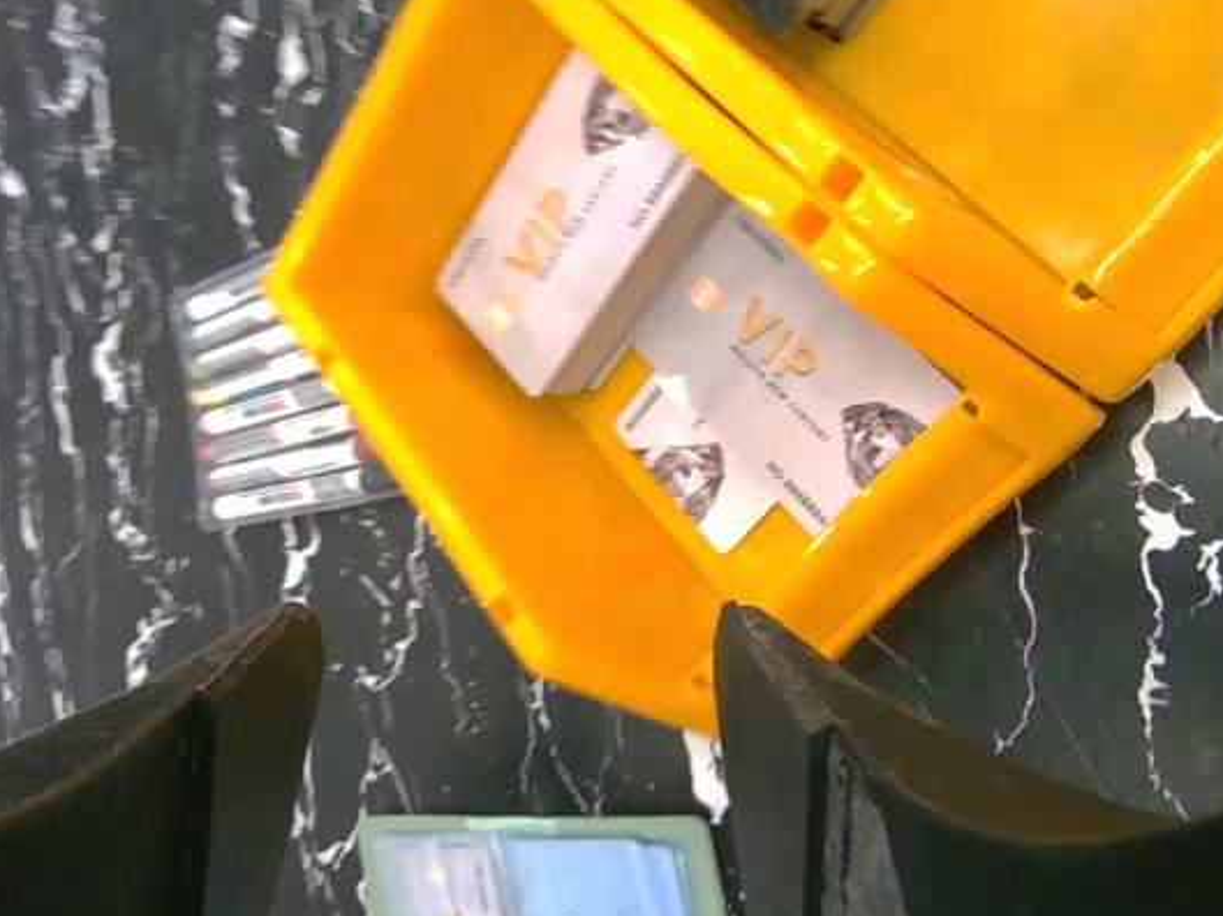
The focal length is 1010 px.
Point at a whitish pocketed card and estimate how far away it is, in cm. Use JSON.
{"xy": [722, 496], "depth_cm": 28.7}
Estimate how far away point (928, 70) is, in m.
0.242
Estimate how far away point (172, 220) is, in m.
0.449
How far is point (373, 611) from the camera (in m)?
0.387
